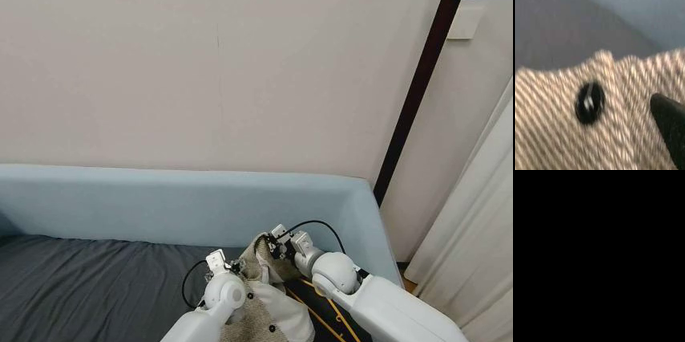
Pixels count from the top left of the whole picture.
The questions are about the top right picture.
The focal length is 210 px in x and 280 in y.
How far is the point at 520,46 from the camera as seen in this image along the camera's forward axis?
0.306 meters

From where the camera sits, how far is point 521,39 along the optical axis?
0.313m

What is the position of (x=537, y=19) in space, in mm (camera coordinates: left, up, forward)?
(107, 84, 344)

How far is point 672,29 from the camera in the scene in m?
0.454

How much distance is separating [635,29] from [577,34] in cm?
14.9

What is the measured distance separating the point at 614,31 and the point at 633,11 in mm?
51

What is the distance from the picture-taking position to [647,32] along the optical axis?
469 mm

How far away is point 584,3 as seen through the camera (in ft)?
1.412

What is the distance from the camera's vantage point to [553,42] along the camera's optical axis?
1.118 feet

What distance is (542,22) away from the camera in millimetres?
348

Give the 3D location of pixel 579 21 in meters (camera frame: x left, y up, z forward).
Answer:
(0.041, 0.089, 0.395)

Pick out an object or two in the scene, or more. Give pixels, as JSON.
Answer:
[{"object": "black button", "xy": [589, 102]}]

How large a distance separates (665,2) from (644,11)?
1.53 inches

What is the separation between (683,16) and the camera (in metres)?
0.434
